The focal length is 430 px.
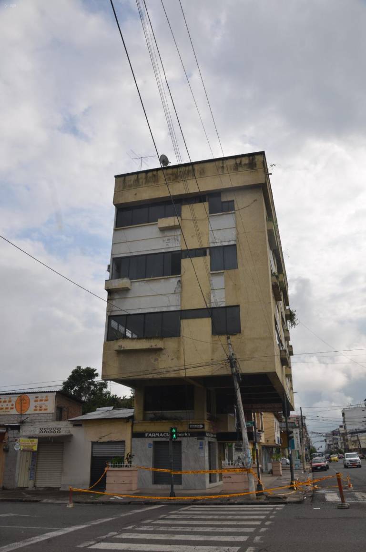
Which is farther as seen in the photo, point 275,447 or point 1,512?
point 275,447

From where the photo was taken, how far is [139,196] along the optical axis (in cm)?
3053

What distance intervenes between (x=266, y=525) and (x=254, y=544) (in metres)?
2.69

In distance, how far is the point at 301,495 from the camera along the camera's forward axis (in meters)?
19.4

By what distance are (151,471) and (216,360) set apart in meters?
8.39

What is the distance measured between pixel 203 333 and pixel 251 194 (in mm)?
9726

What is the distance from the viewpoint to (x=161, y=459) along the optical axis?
88.9 ft

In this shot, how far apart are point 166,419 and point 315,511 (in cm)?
1472

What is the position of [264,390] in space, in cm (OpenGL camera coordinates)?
(589, -826, -3131)

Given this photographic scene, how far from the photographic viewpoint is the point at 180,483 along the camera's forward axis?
85.6 ft

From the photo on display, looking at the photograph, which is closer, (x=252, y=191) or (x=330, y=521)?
(x=330, y=521)

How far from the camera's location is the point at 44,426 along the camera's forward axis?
2733 cm

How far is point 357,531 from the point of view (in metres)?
9.83

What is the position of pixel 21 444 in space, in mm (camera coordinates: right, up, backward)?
(-9368, -9783, -25234)

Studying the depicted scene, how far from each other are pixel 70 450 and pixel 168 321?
10.2m

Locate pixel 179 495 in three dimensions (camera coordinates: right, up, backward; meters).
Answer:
(-0.16, -11.22, -22.17)

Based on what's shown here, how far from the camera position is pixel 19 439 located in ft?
85.1

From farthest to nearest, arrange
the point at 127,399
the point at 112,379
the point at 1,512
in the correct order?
the point at 127,399 > the point at 112,379 > the point at 1,512

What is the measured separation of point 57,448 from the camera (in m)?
27.7

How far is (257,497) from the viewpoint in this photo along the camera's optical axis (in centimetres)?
1870

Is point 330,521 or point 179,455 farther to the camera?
point 179,455

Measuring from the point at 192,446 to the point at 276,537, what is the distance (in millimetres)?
17740

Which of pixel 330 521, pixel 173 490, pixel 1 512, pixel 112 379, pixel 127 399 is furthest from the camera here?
pixel 127 399
